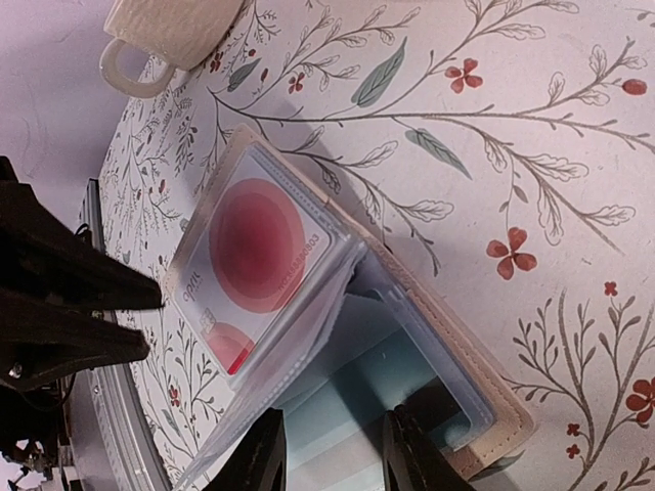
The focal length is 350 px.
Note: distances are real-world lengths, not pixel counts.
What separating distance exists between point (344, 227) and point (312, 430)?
7.8 centimetres

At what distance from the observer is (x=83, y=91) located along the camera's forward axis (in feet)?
1.285

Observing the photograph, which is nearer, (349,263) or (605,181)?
(605,181)

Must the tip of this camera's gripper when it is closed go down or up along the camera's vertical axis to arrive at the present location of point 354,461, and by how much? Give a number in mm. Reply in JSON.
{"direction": "down", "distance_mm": 25}

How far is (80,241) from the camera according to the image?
10.6cm

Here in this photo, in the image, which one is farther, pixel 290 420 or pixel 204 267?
pixel 204 267

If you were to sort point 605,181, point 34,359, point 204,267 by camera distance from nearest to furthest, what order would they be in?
1. point 605,181
2. point 34,359
3. point 204,267

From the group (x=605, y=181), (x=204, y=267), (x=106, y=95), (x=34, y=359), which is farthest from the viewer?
(x=106, y=95)

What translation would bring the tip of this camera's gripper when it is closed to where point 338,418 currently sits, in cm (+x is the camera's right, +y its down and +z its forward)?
(0.2, 1.0, 2.1)

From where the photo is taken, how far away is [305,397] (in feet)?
0.412

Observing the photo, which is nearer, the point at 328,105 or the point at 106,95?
the point at 328,105

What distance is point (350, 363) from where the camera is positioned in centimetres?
11.4

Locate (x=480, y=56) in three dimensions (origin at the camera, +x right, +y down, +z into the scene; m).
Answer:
(0.052, -0.064, 0.101)

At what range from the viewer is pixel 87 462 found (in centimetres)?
40.1

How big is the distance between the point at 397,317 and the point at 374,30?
0.120 meters

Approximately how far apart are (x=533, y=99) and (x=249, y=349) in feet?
0.464

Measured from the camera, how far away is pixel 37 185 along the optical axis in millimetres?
434

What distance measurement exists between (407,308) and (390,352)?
0.60 inches

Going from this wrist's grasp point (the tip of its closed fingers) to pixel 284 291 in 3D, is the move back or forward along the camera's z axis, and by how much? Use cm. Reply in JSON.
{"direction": "forward", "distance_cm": 3.6}

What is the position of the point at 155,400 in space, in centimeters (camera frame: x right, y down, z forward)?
(-13.1, 11.8, 22.2)

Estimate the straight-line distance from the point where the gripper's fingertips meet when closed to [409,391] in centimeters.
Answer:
2.5

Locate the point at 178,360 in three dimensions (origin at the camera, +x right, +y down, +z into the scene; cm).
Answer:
(-9.6, 7.5, 20.0)

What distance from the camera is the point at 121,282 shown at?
114 mm

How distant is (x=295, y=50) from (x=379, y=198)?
104mm

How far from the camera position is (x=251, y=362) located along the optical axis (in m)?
0.141

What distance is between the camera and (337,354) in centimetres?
11.8

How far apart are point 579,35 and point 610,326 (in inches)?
3.51
